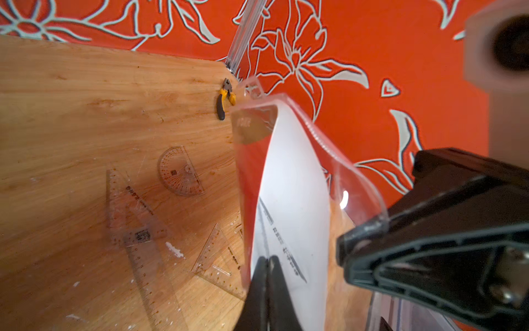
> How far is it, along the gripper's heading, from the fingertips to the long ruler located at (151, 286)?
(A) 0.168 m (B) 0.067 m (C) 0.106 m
(B)
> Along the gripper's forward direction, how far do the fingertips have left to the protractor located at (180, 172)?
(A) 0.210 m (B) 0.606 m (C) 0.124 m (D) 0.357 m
(A)
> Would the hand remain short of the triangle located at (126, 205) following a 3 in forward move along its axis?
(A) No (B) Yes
(B)
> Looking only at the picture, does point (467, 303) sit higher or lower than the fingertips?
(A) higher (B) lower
(B)
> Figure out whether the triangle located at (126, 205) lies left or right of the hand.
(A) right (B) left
(B)
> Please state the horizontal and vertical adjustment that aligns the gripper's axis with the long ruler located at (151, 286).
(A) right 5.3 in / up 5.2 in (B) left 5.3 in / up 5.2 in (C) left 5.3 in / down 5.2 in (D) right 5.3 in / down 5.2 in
(C)
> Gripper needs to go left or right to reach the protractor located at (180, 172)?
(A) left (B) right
(A)
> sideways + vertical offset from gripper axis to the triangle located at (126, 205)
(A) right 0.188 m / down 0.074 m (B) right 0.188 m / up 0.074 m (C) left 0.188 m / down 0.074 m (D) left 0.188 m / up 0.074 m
(C)
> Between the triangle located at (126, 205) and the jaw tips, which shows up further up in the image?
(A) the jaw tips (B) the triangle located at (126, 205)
(B)
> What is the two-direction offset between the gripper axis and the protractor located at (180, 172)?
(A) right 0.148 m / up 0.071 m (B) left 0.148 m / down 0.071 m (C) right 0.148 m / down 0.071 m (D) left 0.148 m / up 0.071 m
(B)
